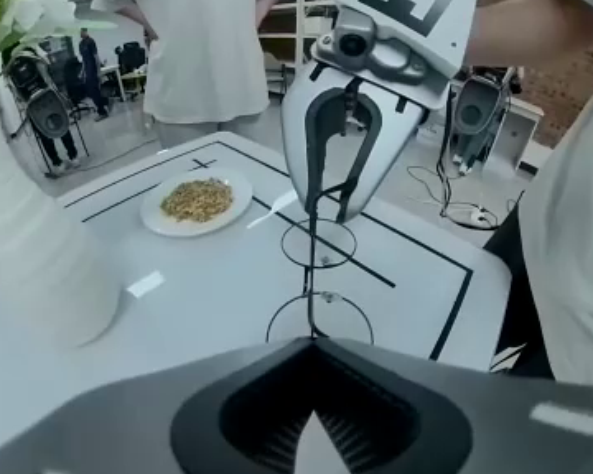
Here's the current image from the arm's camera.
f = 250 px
### depth check: the surface at [242, 7] beyond the surface at [425, 213]? Answer yes or no.
no

### Would the surface at [221, 379] be farther from the viewpoint than the surface at [247, 280]? Answer yes or no.
no

### Less than 56 cm between the lens and the surface at [305, 311]? Answer yes or no.
yes

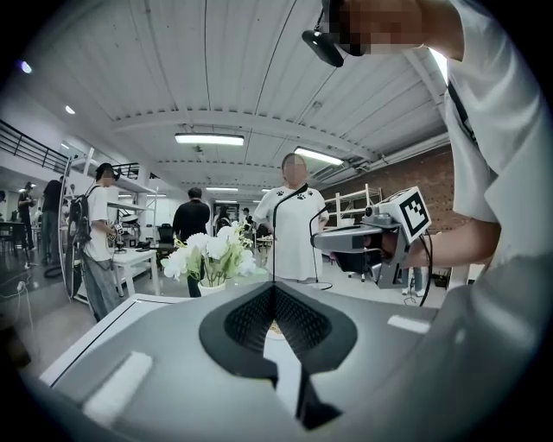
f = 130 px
### depth check: the surface at [286, 124] beyond the surface at [178, 153]? Answer yes or no.
no

### Would the surface at [159, 150] be farther from the viewpoint than the surface at [305, 200]? Answer yes or no.
yes

### Less than 700 cm between the lens and the surface at [255, 167]? Answer yes or no.
yes

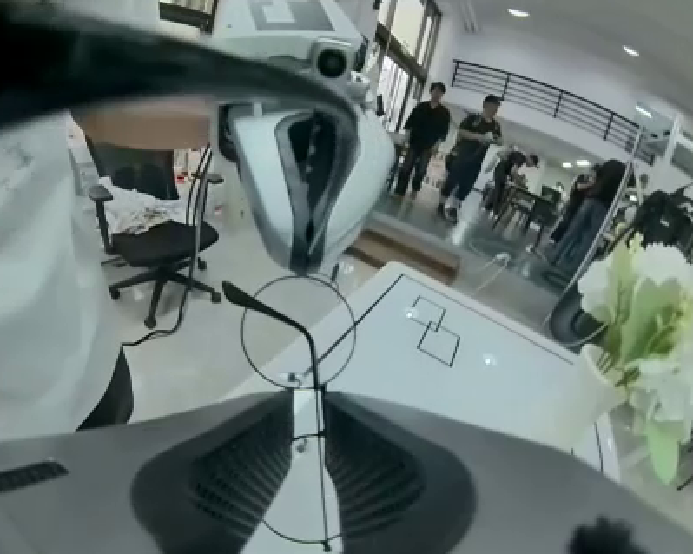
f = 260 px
### depth check: the surface at [160, 195] beyond the surface at [223, 441]? Answer yes or no.
yes

### Would the surface at [546, 271] be farther from the viewpoint than the surface at [264, 346]? Answer yes or no.
yes

### Less than 200 cm between the lens and the surface at [393, 216]? Answer yes or no.
no

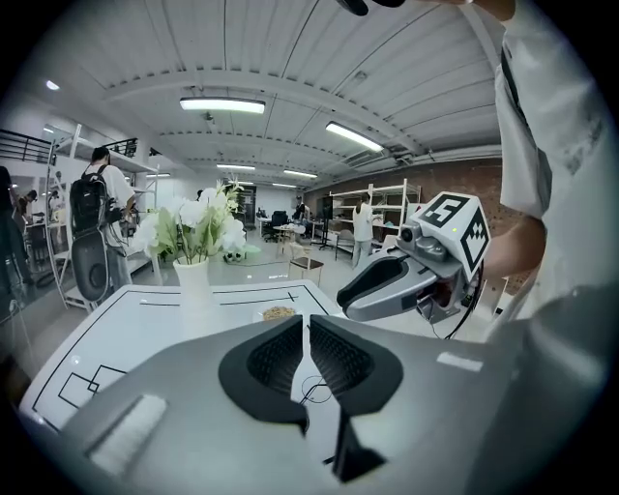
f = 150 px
### depth check: the surface at [321, 131] beyond the surface at [345, 209]? Answer yes or no.
no

### Would the surface at [382, 128] be farther from the viewpoint than the surface at [229, 132]? Answer yes or no.
no

### Less than 430 cm between the lens and the surface at [332, 121]? Answer yes or no.
yes

